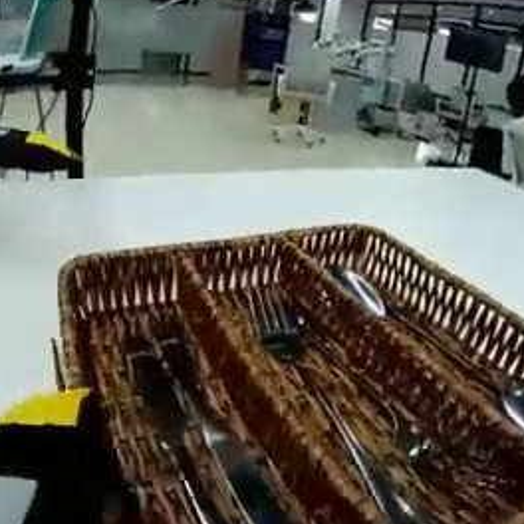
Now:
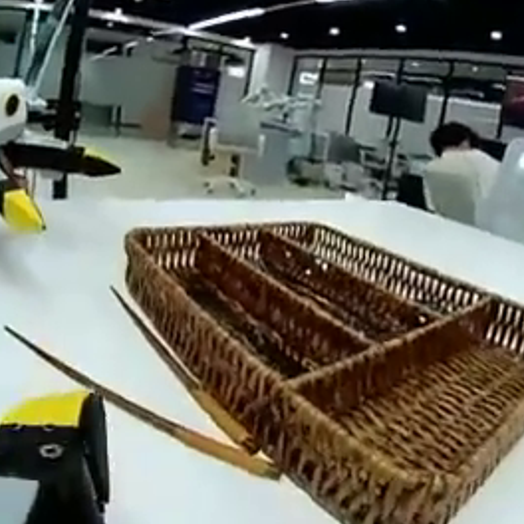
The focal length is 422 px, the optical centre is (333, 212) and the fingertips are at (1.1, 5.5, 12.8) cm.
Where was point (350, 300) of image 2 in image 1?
[392, 374]
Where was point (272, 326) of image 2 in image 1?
[258, 443]
